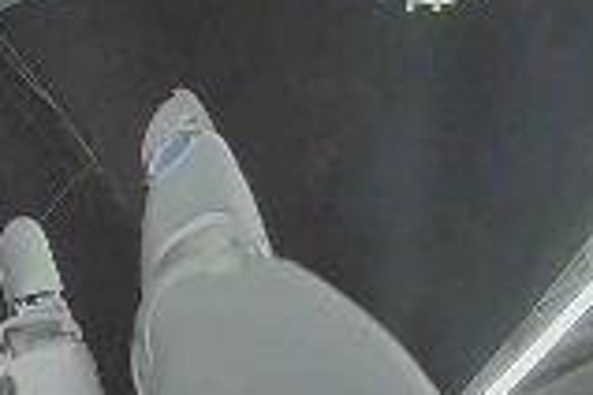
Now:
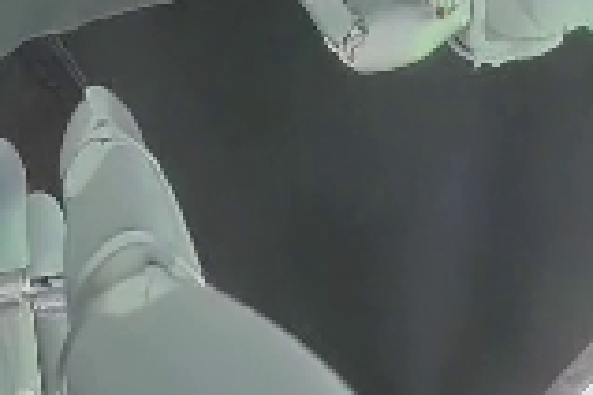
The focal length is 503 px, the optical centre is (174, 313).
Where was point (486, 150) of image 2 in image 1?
[442, 90]
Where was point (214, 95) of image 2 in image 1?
[155, 63]
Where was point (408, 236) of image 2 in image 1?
[367, 186]
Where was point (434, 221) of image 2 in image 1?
[393, 168]
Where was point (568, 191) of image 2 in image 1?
[529, 124]
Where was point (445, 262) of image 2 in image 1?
[407, 208]
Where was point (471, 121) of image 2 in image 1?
[424, 61]
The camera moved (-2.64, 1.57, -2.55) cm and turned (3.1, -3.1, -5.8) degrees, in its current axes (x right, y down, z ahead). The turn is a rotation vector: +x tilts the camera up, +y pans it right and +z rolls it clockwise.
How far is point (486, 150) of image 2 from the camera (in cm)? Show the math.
Same point in image 1: (442, 90)
Lens distortion: too large to triangulate
Depth by eye ~ 76.9 cm
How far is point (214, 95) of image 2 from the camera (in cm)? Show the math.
Same point in image 1: (155, 63)
Lens distortion: too large to triangulate
Depth by eye ~ 87.4 cm
